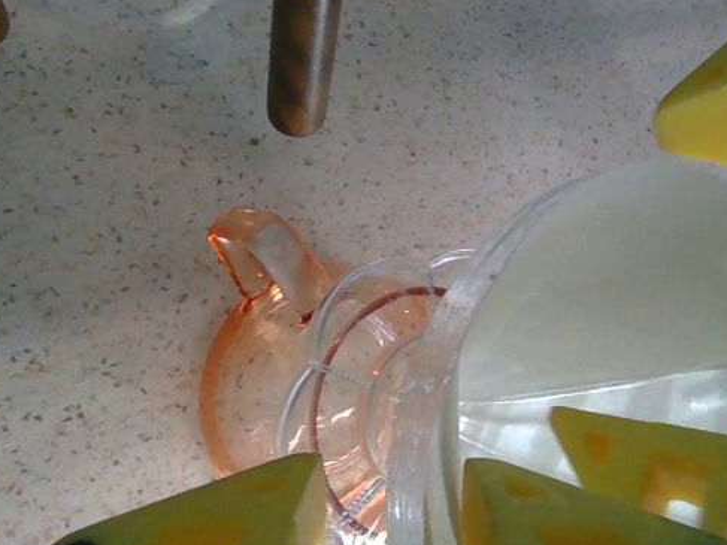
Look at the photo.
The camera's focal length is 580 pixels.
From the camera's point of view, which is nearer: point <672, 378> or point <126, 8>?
Point <672, 378>.
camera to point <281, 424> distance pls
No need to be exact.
0.24 m.
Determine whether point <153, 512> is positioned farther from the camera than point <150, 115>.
No.
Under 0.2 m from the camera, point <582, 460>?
Yes.
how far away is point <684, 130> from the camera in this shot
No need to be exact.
0.13 m.
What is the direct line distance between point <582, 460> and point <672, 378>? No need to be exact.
0.05 m.
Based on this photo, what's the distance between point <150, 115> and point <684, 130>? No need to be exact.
0.18 m.
